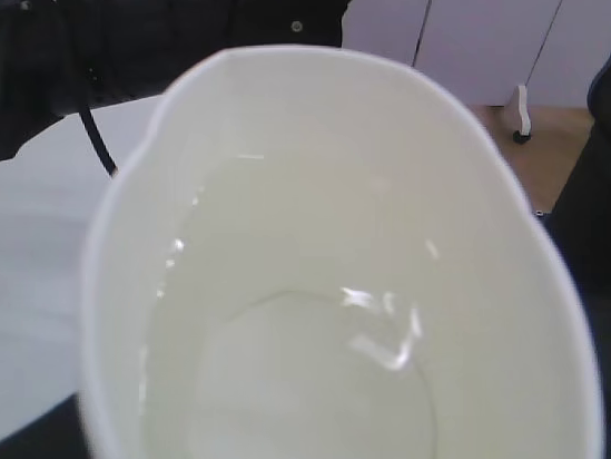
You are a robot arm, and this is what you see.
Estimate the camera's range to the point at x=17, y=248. 42.0 cm
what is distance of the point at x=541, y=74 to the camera 203.9 cm
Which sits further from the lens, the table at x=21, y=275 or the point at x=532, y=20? the point at x=532, y=20
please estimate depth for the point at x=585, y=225 41.5 cm
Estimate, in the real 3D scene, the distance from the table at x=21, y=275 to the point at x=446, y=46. 175.3 cm
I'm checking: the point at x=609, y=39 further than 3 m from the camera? no
